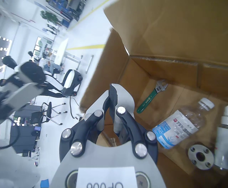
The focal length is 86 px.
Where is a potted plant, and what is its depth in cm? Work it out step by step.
Position in the image: (48, 17)
Opposite edges: (40, 12), (59, 22)
Apparent size = sqrt((59 - 40)**2 + (22 - 12)**2) = 21 px
Physical size ~ 103.8 cm
Distance from the camera = focal length * physical size / apparent size = 86 * 103.8 / 21 = 425.1 cm
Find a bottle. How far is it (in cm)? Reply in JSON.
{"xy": [178, 128], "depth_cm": 19.1}
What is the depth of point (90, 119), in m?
0.079
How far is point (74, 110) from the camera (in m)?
2.122
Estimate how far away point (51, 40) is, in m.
4.869
